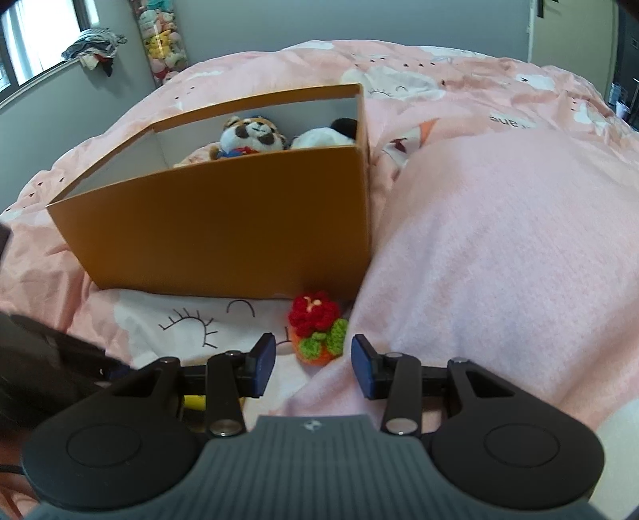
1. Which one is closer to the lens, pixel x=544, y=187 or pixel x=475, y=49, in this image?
pixel x=544, y=187
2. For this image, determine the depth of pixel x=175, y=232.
19.1 cm
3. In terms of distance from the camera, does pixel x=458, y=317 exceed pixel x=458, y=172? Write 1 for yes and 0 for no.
0
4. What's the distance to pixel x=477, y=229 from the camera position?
12.3 cm
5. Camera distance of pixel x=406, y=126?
30.5 cm
